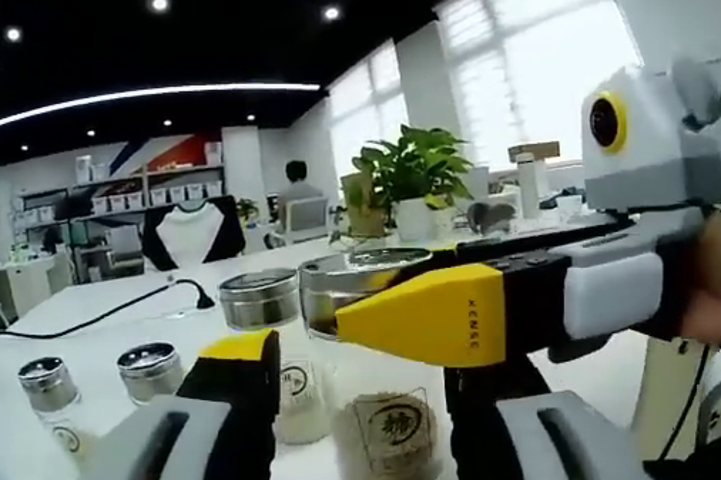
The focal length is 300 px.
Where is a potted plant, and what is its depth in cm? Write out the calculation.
Position in the image: (416, 170)
Edges: (371, 204), (463, 158)
Apparent span = sqrt((463 - 371)**2 + (204 - 158)**2) = 103 px
True span ~ 32.0 cm
Distance = focal length * true span / apparent span = 300 * 32.0 / 103 = 93.2 cm
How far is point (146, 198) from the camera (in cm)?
384.0
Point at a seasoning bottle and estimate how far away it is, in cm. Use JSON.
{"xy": [258, 301], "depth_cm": 15.7}
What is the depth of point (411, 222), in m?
0.89
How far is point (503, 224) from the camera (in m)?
0.74
